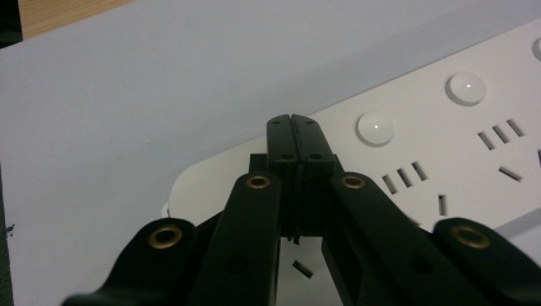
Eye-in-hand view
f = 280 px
Query: What should the robot do to move the round button at 465,87 to where the power strip at 437,133 is? Give the distances along the camera's left/right, up/down and forward/back. I need it in centimeters. Use signs: + is right and down and forward.
Result: -1.4, 1.9, -0.4
Query: Please say whether the round button is too wide for gripper fingers that open to 2.7 centimetres.
Result: no
